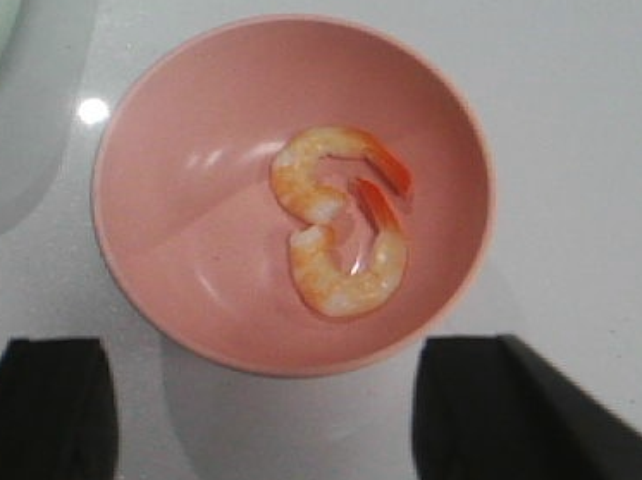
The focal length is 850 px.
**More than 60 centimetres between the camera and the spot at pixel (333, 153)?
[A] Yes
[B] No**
[B] No

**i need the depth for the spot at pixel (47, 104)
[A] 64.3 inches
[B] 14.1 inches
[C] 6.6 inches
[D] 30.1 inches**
[B] 14.1 inches

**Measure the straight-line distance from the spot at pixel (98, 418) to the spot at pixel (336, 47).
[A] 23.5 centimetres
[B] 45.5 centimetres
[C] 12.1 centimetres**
[A] 23.5 centimetres

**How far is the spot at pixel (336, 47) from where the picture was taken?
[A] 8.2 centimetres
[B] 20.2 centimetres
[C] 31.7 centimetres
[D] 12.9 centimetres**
[C] 31.7 centimetres

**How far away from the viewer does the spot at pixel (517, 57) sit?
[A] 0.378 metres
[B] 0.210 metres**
[A] 0.378 metres

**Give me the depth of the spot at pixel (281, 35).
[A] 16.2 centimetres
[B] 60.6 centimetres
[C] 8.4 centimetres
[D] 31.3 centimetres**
[D] 31.3 centimetres

